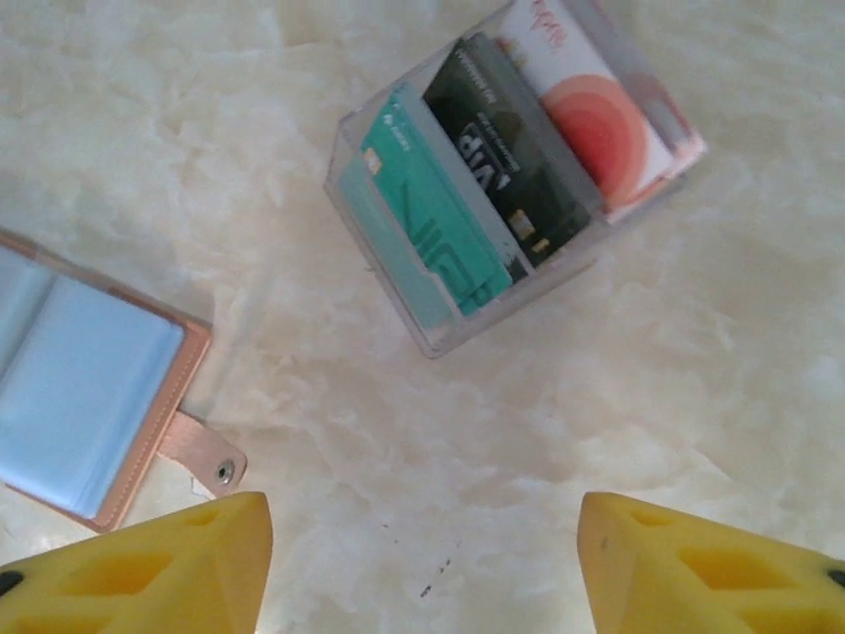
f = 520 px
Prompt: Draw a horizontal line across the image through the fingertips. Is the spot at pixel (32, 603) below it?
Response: Yes.

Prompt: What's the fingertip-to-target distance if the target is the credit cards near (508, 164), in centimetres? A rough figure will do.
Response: 16 cm.

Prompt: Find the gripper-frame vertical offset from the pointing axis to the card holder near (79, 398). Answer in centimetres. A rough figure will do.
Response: 6 cm down.

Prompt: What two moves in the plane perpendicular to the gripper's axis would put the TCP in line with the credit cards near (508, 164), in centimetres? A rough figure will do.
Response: 3 cm right, 4 cm up.

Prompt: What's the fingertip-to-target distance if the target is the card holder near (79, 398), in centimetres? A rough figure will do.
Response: 22 cm.

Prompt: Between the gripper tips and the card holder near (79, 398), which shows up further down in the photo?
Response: The gripper tips.

